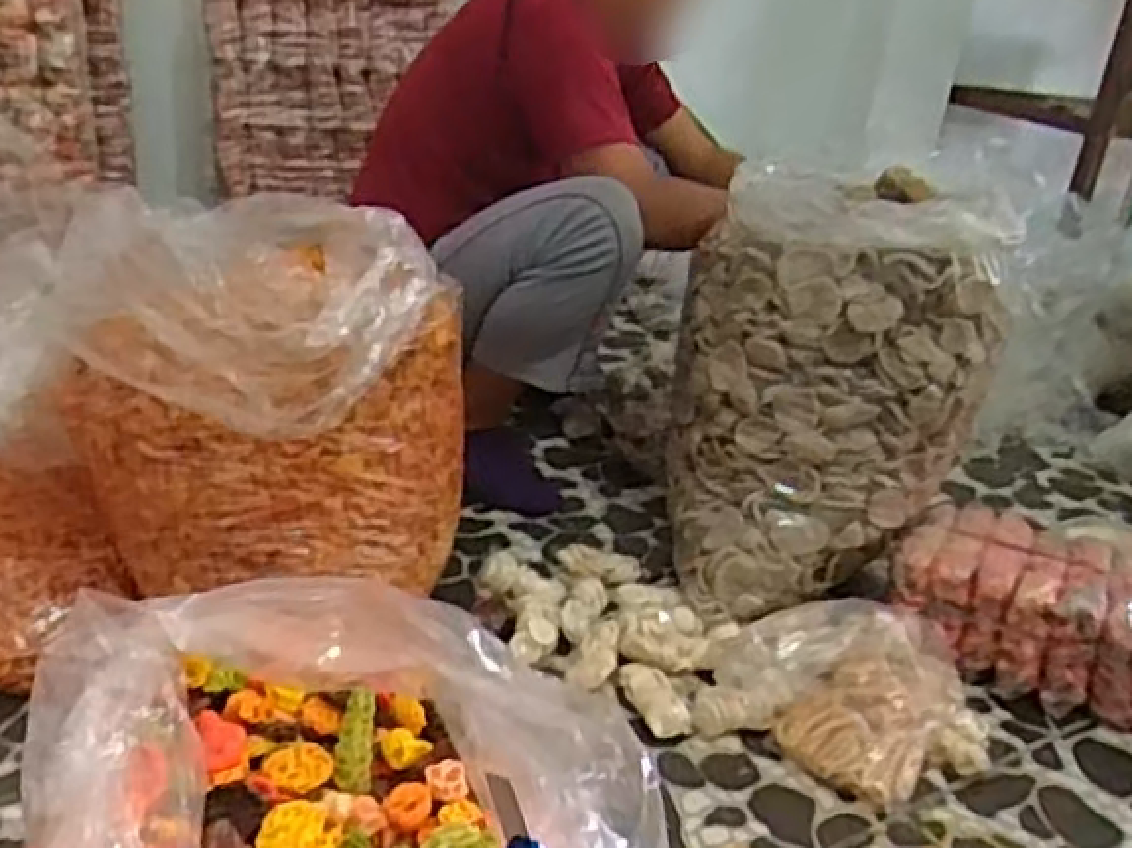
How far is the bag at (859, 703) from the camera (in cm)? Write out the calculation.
Endpoints: (718, 643), (990, 762)
Physical size ≈ 32.9 cm
Size in the image = √((990 - 718)² + (762 - 643)²) = 297 px
Focal length ≈ 1130 px
Depth = focal length · physical size / size in the image = 1130 · 32.9 / 297 = 125.2 cm
